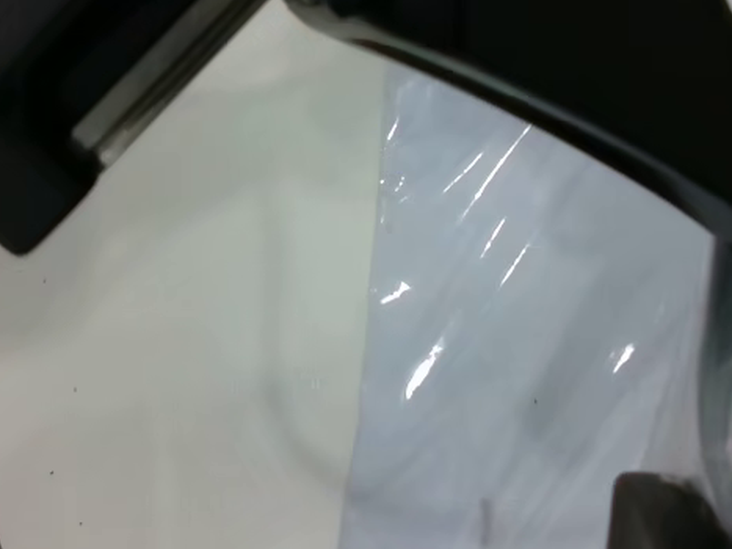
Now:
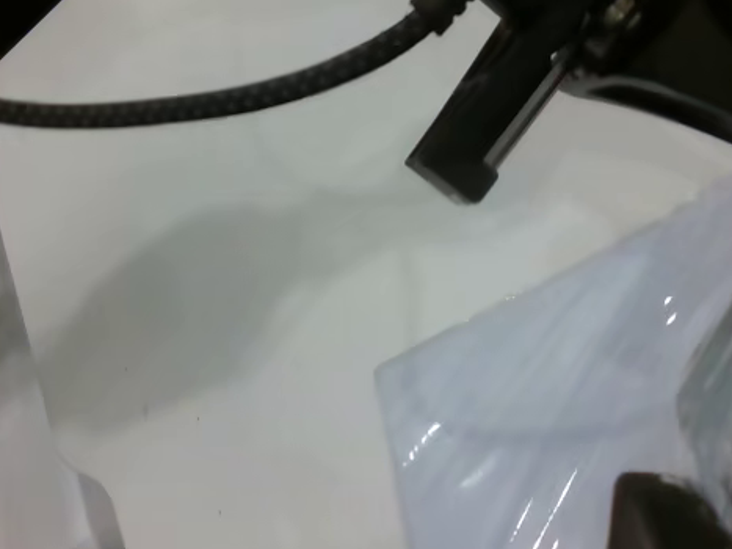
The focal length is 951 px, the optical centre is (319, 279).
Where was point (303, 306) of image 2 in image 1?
[168, 143]
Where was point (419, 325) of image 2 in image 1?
[308, 162]
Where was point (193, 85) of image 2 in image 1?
out of view
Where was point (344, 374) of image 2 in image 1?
[219, 223]
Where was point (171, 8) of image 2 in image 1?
out of view
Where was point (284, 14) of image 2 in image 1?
out of view
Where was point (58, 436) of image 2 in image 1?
out of view
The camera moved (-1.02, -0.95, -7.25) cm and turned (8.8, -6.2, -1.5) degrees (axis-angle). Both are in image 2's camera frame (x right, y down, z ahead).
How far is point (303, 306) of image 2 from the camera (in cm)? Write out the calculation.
Match in image 1: (168, 143)
Lens distortion: small
Corrected for the turn = (168, 143) rotated by (-8.8, 6.2, 1.5) degrees = (275, 288)
Disparity in x = 275 − 303 = -28 px
Pixels from centre = 275 − 319 = -44 px
Depth = (focal length × move right − pixels from centre × move ahead) / disparity = (951 × (-1.02) − (-44) × (-7.25)) / (-28) = (-970.02 − 319) / (-28) = -1289.02 / (-28) = 46.0 cm
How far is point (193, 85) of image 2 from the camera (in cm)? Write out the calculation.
Match in image 1: out of view, so can't triangulate
Depth by eye ≈ 60.4 cm
